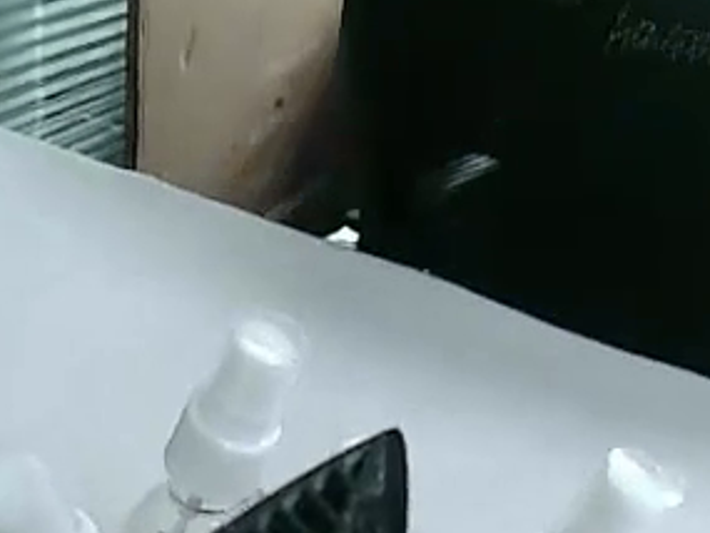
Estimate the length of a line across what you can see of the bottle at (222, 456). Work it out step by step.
True size ~ 2.4 cm
Endpoints: (172, 431), (263, 477)
Size in the image = sqrt((263 - 172)**2 + (477 - 431)**2) = 102 px
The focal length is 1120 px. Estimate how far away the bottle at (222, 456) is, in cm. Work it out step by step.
Depth = focal length * true size / size in the image = 1120 * 2.4 / 102 = 26.4 cm
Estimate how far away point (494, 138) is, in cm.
60.8
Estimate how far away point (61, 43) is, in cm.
103.9
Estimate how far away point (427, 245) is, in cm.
67.4
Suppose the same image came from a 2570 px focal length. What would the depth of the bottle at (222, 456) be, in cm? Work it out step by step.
Depth = focal length * true size / size in the image = 2570 * 2.4 / 102 = 60.5 cm
